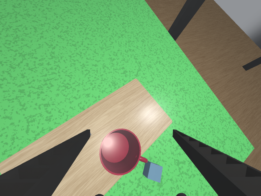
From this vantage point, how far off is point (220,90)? It's roughly 186.2 centimeters from the lens.
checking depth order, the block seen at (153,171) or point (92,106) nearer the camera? The block seen at (153,171), I think.
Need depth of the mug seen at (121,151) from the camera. Its depth is about 32.0 centimeters.
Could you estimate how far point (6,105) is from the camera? I'd say 29.7 centimeters.
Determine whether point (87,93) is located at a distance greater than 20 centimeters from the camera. yes
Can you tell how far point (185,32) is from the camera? It's 225.1 centimeters away.
